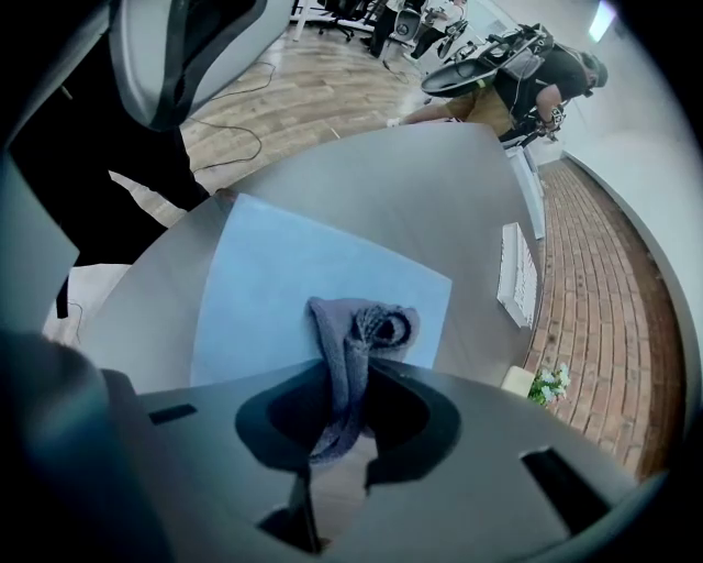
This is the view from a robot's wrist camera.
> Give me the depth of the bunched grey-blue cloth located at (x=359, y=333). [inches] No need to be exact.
4 in
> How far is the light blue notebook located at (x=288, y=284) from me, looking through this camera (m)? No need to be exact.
0.11 m
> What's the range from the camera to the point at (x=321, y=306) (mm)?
105 mm
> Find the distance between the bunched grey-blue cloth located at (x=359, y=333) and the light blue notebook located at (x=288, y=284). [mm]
57 mm
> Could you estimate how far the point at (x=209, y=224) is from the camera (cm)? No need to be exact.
9 cm
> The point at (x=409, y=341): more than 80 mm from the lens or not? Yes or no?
Yes
